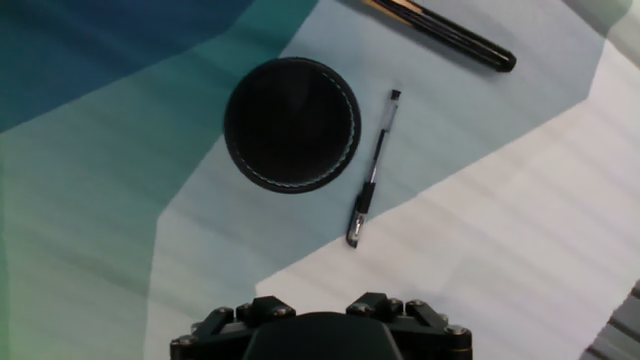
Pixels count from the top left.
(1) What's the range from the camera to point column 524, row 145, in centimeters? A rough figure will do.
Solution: 43 centimeters
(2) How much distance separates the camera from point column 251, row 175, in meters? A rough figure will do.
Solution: 0.30 meters
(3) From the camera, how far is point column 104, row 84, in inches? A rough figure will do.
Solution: 14 inches
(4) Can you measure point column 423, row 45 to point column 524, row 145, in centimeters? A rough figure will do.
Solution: 14 centimeters
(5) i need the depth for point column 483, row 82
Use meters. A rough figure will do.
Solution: 0.41 meters
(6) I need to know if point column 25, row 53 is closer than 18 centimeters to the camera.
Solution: no
